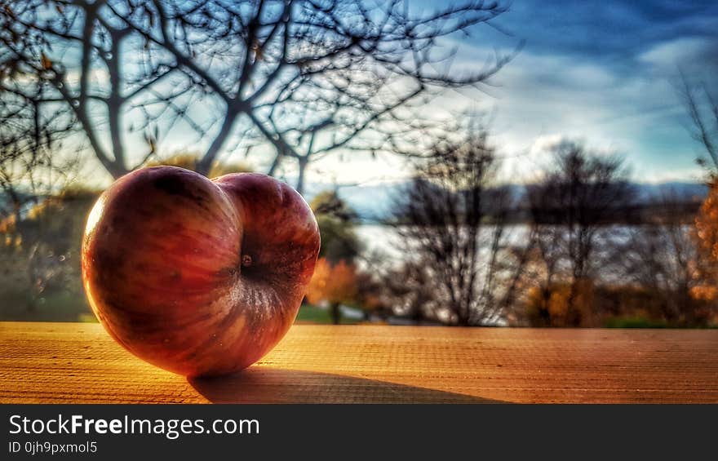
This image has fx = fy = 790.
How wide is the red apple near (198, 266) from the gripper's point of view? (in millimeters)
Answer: 80
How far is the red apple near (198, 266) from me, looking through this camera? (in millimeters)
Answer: 268
